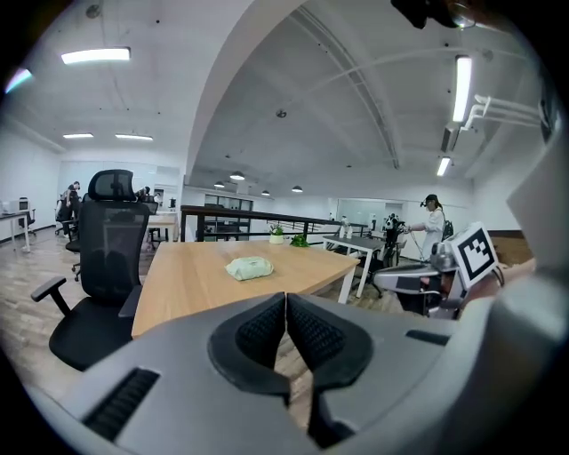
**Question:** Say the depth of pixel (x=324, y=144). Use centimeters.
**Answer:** about 392.1 cm

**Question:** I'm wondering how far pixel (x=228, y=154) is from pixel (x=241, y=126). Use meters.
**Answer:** about 1.747 m

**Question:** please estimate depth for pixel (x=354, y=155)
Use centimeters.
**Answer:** about 429.2 cm

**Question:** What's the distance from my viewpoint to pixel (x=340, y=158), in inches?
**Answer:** about 184.4 in

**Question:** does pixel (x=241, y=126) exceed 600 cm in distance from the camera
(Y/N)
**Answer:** N

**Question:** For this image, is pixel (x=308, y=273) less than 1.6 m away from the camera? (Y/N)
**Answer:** Y

